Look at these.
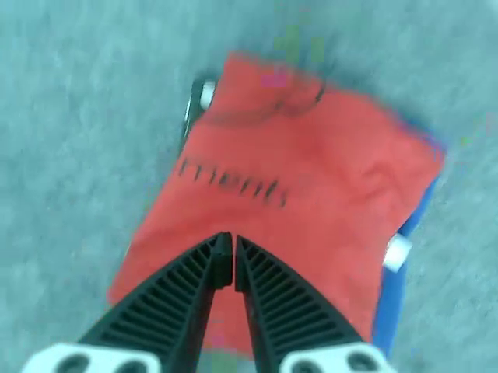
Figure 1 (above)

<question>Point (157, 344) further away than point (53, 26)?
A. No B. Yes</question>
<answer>A</answer>
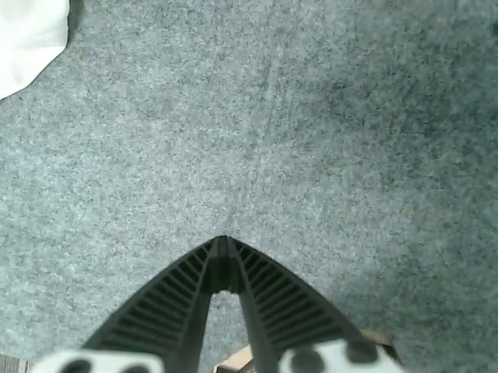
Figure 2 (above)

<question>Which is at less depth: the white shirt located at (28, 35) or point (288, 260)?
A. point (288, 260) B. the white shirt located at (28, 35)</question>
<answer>B</answer>
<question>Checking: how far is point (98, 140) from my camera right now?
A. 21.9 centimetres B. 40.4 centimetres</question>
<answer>A</answer>
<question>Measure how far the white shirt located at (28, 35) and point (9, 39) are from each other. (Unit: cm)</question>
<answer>1.0 centimetres</answer>
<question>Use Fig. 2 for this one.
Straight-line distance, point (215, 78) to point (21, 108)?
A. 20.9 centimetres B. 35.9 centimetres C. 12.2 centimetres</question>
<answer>C</answer>
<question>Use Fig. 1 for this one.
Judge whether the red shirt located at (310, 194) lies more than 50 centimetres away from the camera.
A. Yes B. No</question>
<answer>B</answer>
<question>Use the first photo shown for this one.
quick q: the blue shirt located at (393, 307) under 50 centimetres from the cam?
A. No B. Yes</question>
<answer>B</answer>
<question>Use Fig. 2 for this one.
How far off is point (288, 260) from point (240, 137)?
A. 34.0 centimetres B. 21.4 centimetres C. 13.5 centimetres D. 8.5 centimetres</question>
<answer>D</answer>
